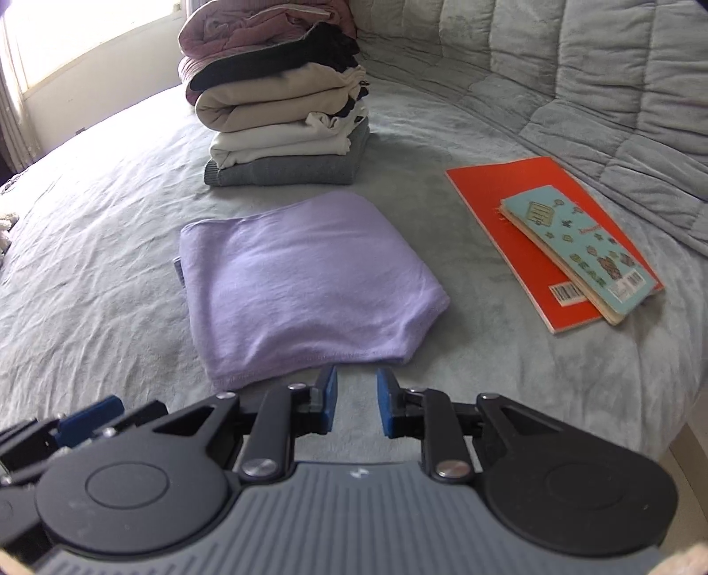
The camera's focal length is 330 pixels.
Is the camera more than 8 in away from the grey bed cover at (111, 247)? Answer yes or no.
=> yes
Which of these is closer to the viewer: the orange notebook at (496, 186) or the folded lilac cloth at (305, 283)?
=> the folded lilac cloth
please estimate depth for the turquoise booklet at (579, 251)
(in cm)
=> 24.6 cm
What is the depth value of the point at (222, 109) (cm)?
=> 33.7 cm
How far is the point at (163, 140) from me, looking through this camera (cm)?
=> 56.7 cm
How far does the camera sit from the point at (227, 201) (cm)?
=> 36.9 cm
